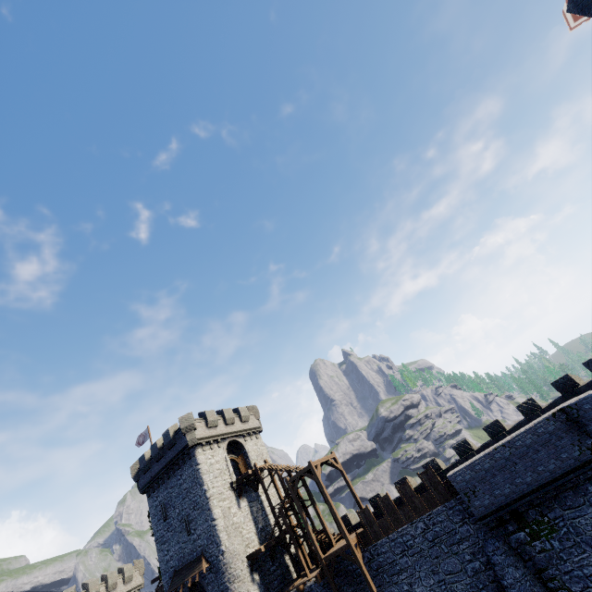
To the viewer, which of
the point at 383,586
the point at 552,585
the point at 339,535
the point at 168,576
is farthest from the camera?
the point at 168,576

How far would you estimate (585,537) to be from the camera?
16078mm

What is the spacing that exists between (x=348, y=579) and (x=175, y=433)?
20352 mm

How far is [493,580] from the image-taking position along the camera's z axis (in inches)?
701

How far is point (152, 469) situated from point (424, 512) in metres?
27.7

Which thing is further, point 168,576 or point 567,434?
point 168,576

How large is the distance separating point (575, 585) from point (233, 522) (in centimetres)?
2428

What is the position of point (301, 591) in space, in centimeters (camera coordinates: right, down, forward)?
(39, 2292, 2295)

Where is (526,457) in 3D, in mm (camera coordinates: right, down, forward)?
(13839, 9679, 17750)

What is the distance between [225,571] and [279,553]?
5952 mm

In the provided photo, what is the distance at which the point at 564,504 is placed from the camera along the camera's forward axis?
54.5 feet

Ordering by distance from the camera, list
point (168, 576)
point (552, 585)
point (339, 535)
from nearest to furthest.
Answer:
1. point (552, 585)
2. point (339, 535)
3. point (168, 576)

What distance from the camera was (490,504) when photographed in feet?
59.9

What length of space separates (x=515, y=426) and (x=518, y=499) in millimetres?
5412

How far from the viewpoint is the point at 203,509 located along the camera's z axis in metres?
27.6

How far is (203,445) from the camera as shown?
3062 centimetres

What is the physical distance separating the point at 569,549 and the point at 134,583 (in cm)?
5287

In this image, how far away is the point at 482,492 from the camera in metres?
18.6

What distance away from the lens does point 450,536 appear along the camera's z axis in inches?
765

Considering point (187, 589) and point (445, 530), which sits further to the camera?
point (187, 589)

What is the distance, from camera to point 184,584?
88.5 feet

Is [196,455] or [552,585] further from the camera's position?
[196,455]

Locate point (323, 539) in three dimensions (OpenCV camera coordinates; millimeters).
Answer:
(2570, 22953, 27875)
